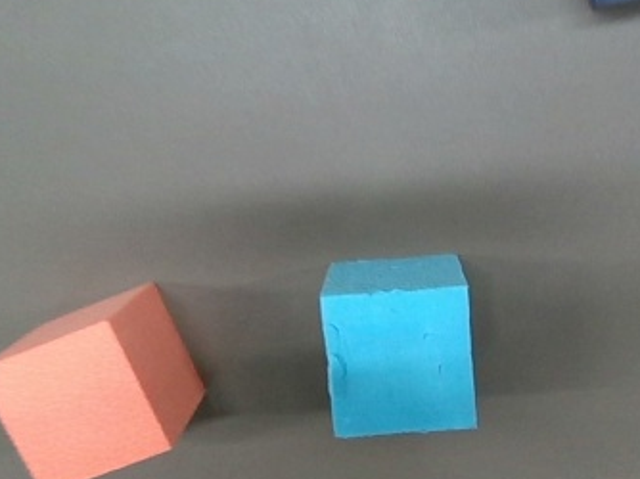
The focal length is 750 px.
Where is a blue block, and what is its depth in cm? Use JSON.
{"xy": [401, 347], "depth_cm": 29.4}
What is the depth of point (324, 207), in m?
0.339
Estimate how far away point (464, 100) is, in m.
0.328
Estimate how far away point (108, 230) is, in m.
0.340
